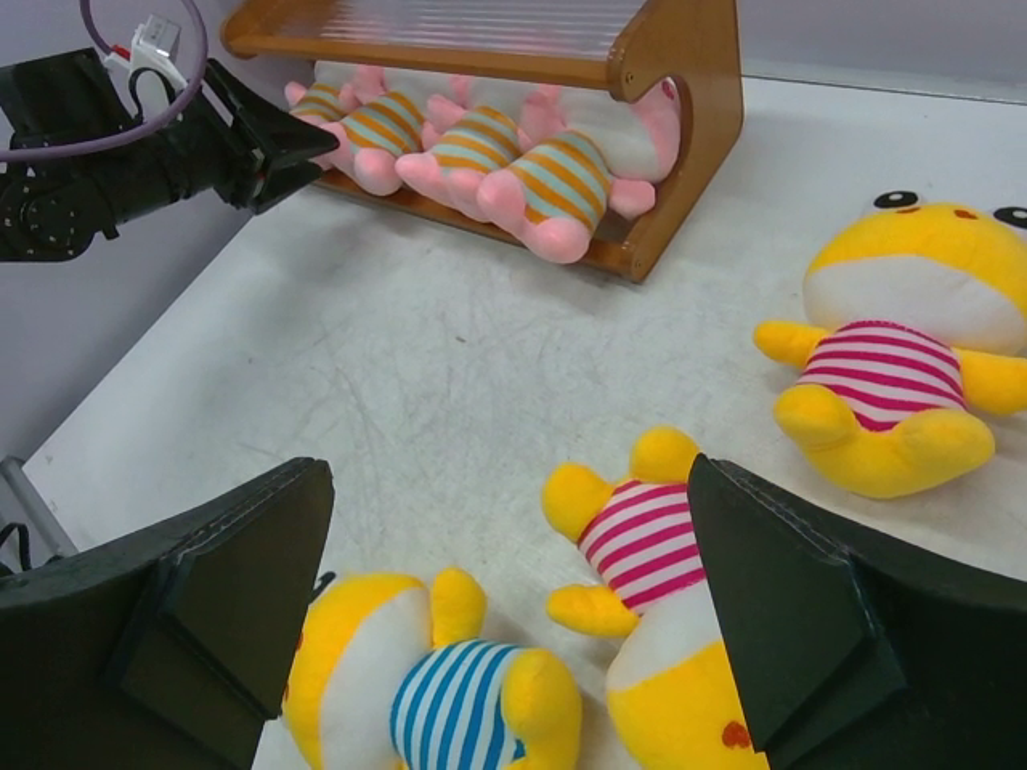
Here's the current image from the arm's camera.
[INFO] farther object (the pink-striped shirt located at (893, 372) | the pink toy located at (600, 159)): pink toy
